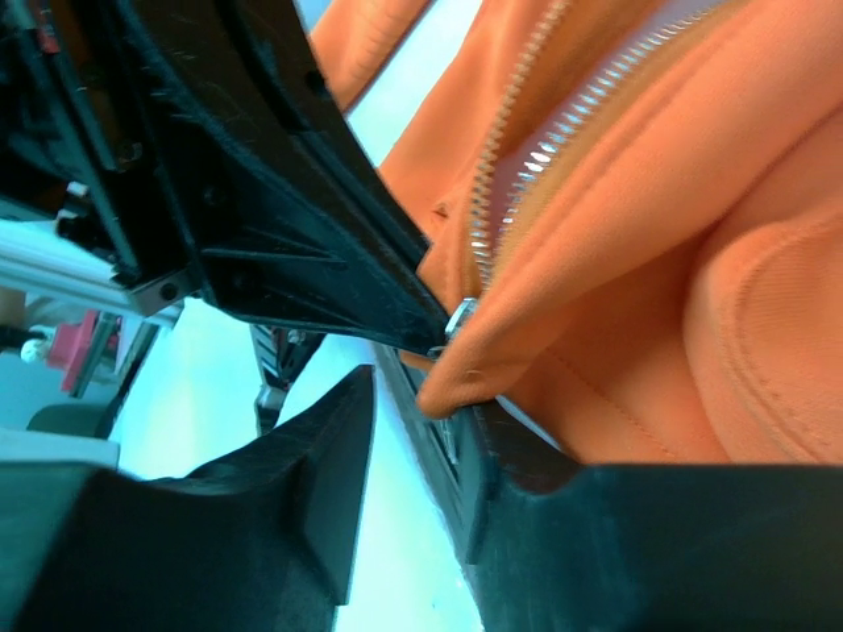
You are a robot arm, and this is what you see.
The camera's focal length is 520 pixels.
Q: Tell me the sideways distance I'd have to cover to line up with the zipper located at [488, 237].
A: Right: 0.019 m
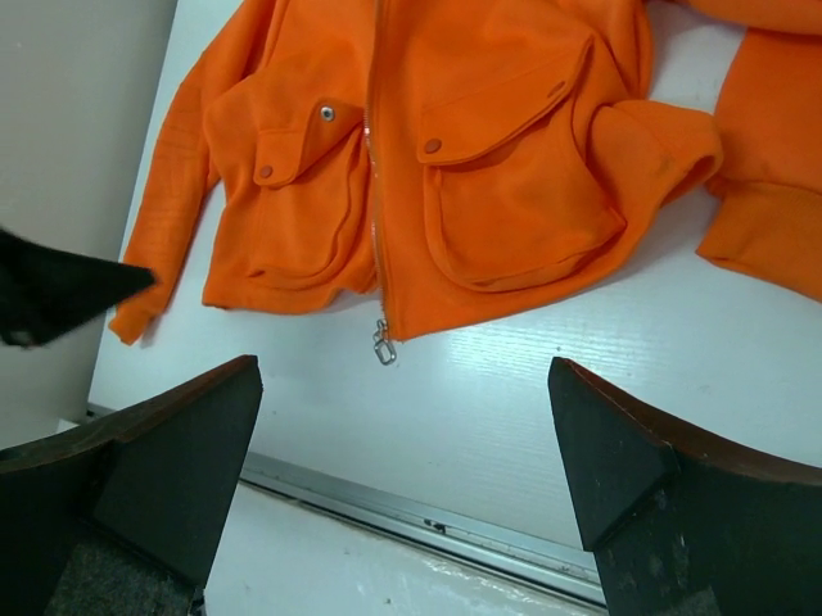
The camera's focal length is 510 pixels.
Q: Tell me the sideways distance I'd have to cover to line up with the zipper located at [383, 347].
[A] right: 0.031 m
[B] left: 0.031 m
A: [B]
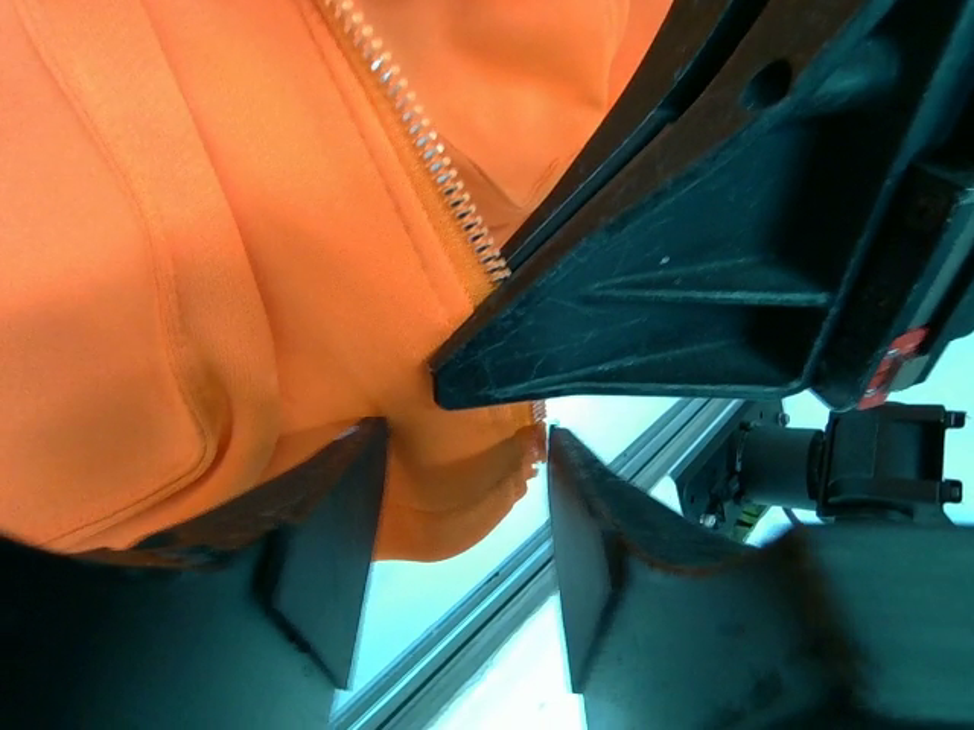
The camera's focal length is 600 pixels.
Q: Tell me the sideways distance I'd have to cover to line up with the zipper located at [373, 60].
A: Left: 0.015 m
